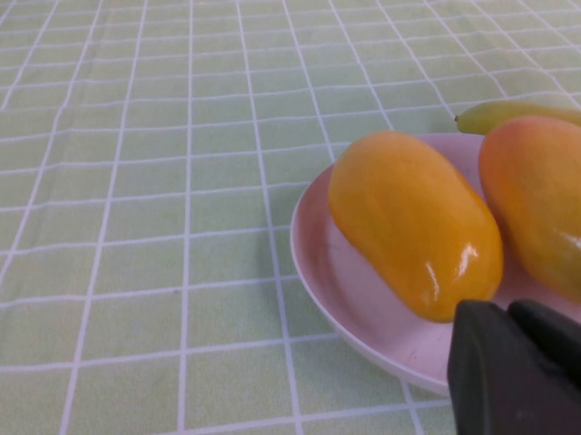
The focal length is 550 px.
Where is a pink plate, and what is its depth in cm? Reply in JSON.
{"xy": [406, 344], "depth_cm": 25.1}
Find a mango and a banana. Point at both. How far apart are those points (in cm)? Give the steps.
Mango: pixel (404, 207), depth ≈ 24.3 cm
Banana: pixel (481, 118), depth ≈ 35.1 cm
Offset in the image plane ≈ 9.4 cm
Depth offset = 35.1 − 24.3 = 10.8 cm
Straight-line distance = √(offset in the image plane² + depth offset²) = √(9.4² + 10.8²) = 14.3 cm
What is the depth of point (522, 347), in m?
0.088
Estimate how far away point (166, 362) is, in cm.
25.1
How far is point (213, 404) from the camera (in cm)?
23.5
